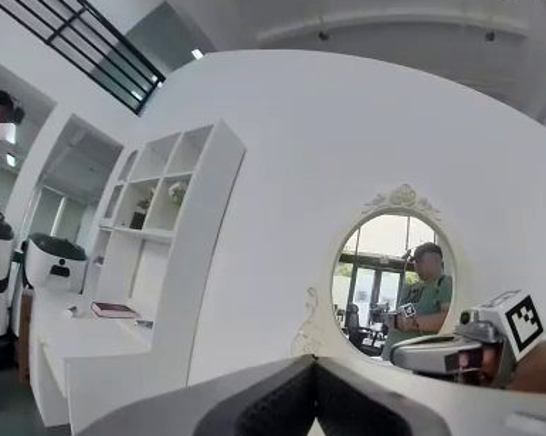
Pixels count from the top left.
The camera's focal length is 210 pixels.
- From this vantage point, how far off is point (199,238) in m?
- roughly 1.035 m
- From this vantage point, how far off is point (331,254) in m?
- roughly 0.797 m
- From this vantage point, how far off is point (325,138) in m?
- roughly 1.076 m
